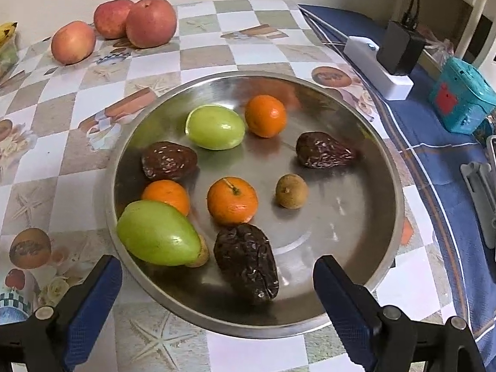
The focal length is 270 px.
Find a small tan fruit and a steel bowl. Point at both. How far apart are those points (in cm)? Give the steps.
Small tan fruit: pixel (292, 188), depth: about 18.9 cm
Steel bowl: pixel (352, 216), depth: about 19.9 cm
Gap in the image plane: about 6.2 cm
Depth gap = 19.9 - 18.9 = 1.0 cm
Straight-line distance = sqrt(gap in the image plane^2 + depth gap^2) = sqrt(6.2^2 + 1.0^2) = 6.3 cm
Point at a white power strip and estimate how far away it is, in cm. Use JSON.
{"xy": [362, 50], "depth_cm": 29.1}
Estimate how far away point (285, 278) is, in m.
0.179
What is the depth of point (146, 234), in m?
0.144
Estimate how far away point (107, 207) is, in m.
0.176
